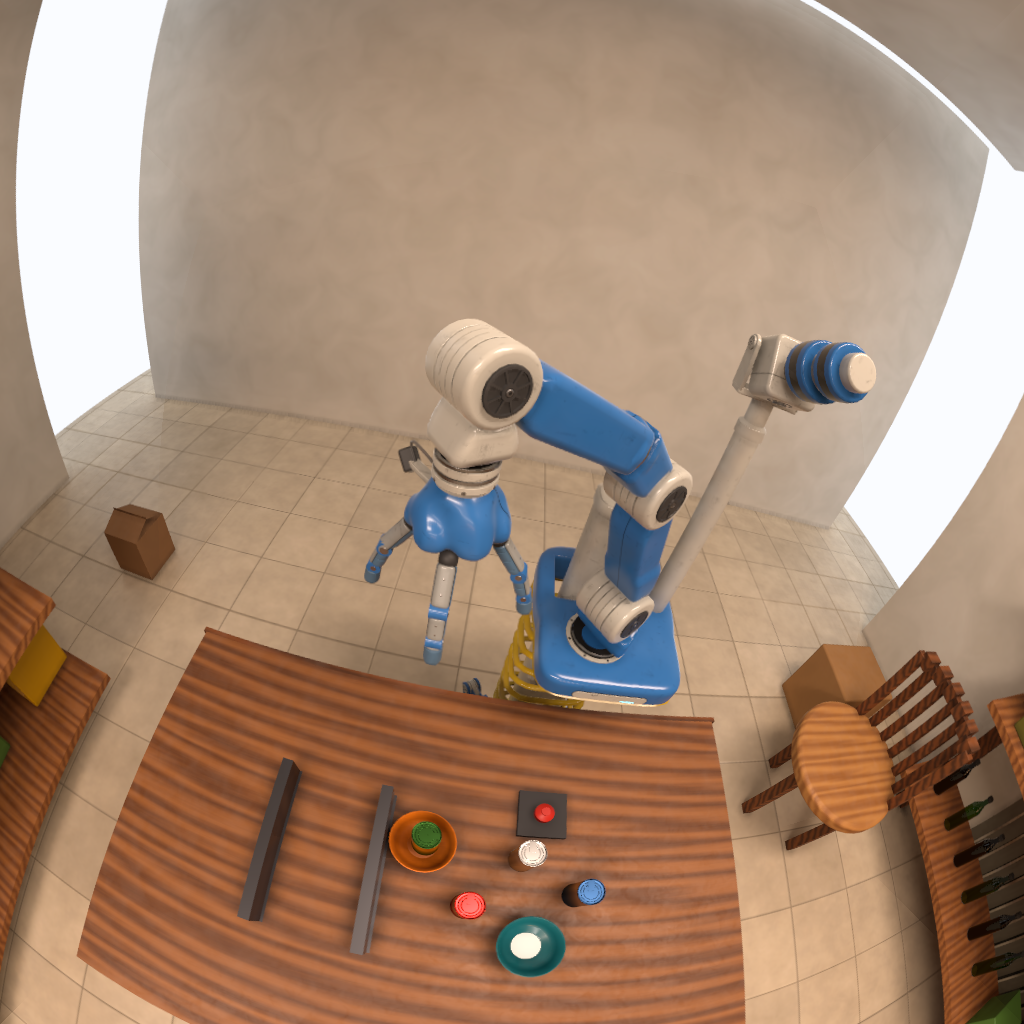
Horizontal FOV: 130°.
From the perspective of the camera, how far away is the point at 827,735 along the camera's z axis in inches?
55.02

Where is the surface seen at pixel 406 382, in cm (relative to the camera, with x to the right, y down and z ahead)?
(-78.9, -96.9, 321.3)

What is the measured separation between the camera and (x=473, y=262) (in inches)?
104.31

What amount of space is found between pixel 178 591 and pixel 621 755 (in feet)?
7.37

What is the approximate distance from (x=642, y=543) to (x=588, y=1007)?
0.95 meters

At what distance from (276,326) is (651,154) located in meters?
2.93

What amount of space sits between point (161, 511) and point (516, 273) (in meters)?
2.80

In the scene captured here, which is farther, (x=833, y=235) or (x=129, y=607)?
(x=833, y=235)

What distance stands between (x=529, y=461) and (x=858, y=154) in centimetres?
360.5

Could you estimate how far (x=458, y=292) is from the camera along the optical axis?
2782 millimetres

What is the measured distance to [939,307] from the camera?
7.482ft

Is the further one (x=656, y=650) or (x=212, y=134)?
(x=212, y=134)

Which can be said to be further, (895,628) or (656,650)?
(895,628)

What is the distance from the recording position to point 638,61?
66.74 inches

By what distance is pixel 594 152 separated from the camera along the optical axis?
213.8 centimetres

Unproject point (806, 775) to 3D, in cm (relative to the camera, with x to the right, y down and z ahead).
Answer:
(112.3, 100.5, 125.2)

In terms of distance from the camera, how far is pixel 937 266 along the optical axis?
2.08 metres

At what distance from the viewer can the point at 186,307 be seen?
2797 millimetres

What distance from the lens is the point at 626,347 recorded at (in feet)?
9.66

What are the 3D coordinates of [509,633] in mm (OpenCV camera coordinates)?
(-13, 614, 2221)

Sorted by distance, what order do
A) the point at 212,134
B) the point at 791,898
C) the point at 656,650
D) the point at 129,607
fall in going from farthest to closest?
the point at 212,134, the point at 129,607, the point at 791,898, the point at 656,650

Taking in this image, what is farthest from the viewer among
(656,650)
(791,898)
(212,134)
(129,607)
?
(212,134)

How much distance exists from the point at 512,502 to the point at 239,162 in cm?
328.1
